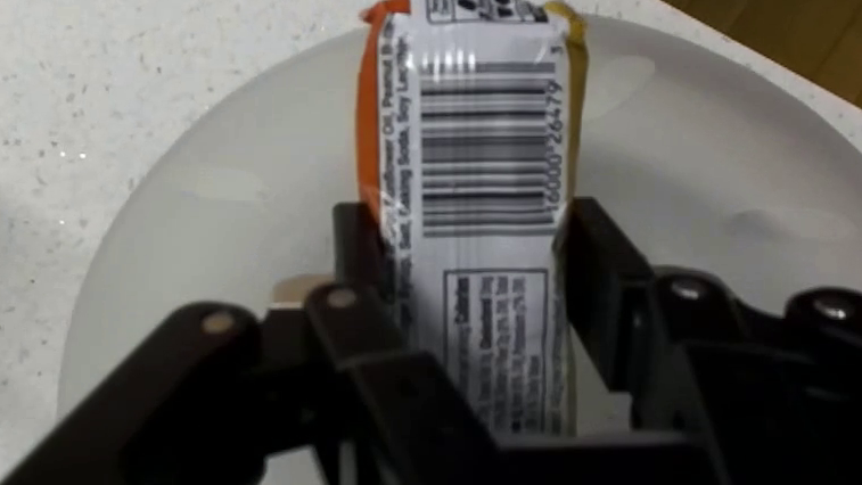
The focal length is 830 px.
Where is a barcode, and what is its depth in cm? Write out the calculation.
Pixel: (487, 106)
Opposite edges: (490, 62), (493, 234)
Size in the image = √((493 - 490)² + (234 - 62)²) = 172 px
True size ≈ 3.3 cm
Distance from the camera = focal length × true size / size in the image = 830 × 3.3 / 172 = 15.9 cm
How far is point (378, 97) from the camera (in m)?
0.164
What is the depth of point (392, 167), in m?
0.161
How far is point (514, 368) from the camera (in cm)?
16.1
